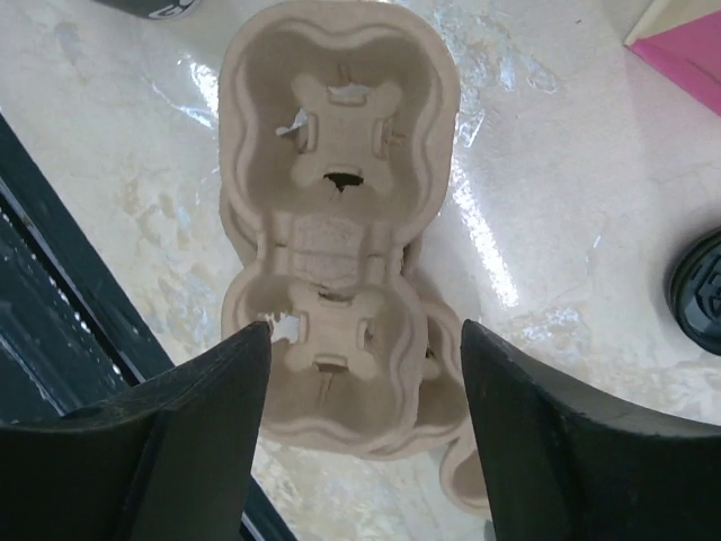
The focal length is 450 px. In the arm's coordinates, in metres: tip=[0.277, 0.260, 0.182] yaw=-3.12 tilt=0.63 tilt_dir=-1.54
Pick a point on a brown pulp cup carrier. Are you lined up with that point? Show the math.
Brown pulp cup carrier: at (331, 194)
Where the gripper would land if lowered vertically: (368, 279)
Gap right in the picture ~ -0.019 m
Gap up in the picture ~ 0.040 m
Picture right, in the arm's axes = (cos(yaw), sin(yaw)) = (cos(-3.12), sin(-3.12)) = (-1.000, -0.022)
Picture up, in the arm's axes = (-sin(yaw), cos(yaw)) = (0.022, -1.000)
Move = gap right * picture right + gap up * picture up = -0.019 * (-1.000, -0.022) + 0.040 * (0.022, -1.000) = (0.020, -0.040) m
New position = tip + move = (0.277, 0.260) + (0.020, -0.040) = (0.297, 0.220) m
Length of the move = sqrt(0.020**2 + (-0.040)**2) = 0.045 m
Lined up (within 0.02 m)? 0.045 >= 0.02, so no
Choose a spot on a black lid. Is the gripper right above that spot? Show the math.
Black lid: at (694, 292)
Where the gripper would land if lowered vertically: (368, 279)
Gap right in the picture ~ 0.219 m
Gap up in the picture ~ -0.028 m
Picture right, in the arm's axes = (cos(yaw), sin(yaw)) = (cos(-3.12), sin(-3.12)) = (-1.000, -0.022)
Picture up, in the arm's axes = (-sin(yaw), cos(yaw)) = (0.022, -1.000)
Move = gap right * picture right + gap up * picture up = 0.219 * (-1.000, -0.022) + (-0.028) * (0.022, -1.000) = (-0.220, 0.023) m
New position = tip + move = (0.277, 0.260) + (-0.220, 0.023) = (0.057, 0.283) m
Length of the move = sqrt((-0.220)**2 + 0.023**2) = 0.221 m
Lined up (within 0.02 m)? 0.221 >= 0.02, so no
